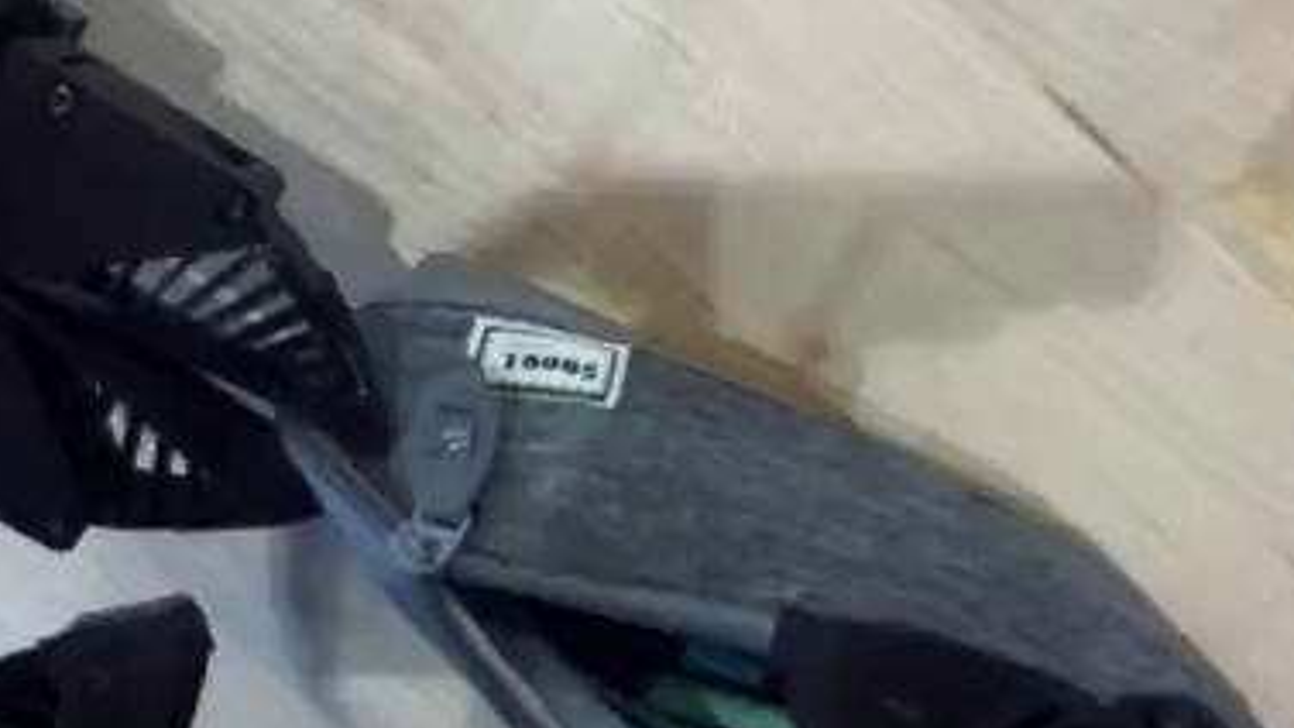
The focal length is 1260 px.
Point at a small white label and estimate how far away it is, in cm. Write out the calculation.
Pixel: (547, 365)
Edge pixels: (472, 349), (623, 379)
Size in pixels = sqrt((623 - 472)^2 + (379 - 349)^2) = 154 px
Actual size ≈ 3.5 cm
Depth = focal length * actual size / size in pixels = 1260 * 3.5 / 154 = 28.6 cm
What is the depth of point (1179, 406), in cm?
32.2
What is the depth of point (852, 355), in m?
0.327
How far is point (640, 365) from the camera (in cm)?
29.1
